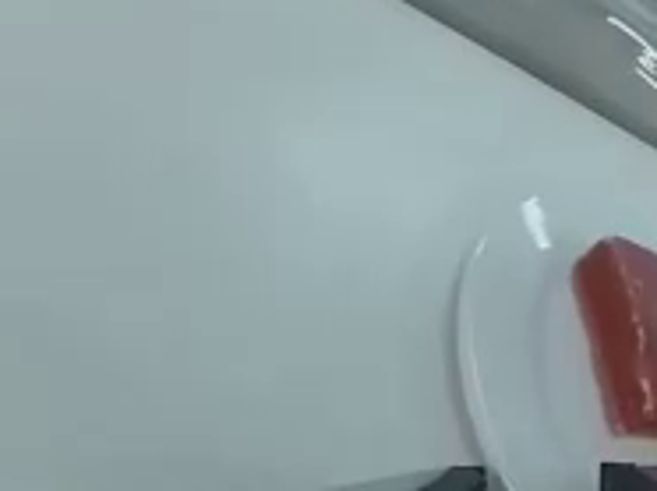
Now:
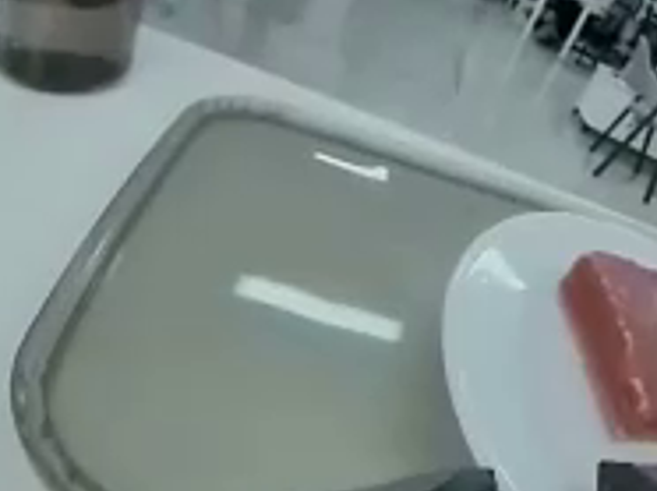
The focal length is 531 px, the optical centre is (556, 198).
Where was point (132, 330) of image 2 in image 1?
out of view
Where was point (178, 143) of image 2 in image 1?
out of view
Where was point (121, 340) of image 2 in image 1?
out of view
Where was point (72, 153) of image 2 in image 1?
out of view
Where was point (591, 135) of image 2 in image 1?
out of view
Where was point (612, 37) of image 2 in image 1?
out of view
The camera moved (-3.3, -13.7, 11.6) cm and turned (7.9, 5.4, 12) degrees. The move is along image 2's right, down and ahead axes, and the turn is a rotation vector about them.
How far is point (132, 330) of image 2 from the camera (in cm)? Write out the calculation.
Match in image 1: out of view, so can't triangulate
Depth ≈ 14.4 cm
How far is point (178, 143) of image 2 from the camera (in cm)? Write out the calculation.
Match in image 1: out of view, so can't triangulate
Depth ≈ 22.9 cm
